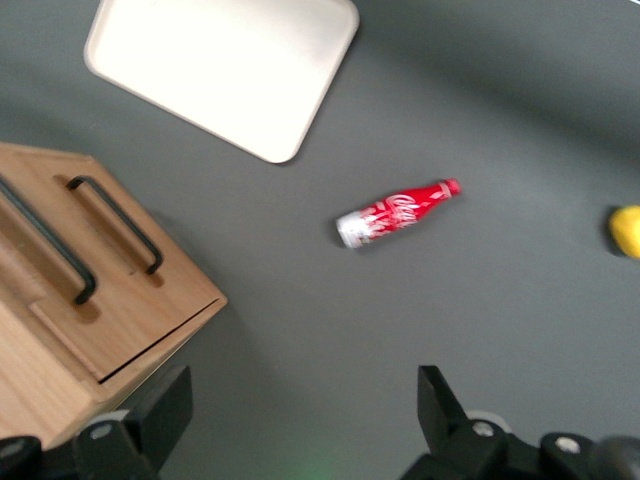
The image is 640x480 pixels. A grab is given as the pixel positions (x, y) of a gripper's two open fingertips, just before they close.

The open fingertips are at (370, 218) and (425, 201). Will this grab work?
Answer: No

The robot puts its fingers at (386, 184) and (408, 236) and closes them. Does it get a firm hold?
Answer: Yes

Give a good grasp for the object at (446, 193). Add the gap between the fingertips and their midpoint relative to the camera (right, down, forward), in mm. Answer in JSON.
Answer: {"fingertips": [[389, 189], [407, 230]], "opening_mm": 71, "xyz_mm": [115, -48, 604]}

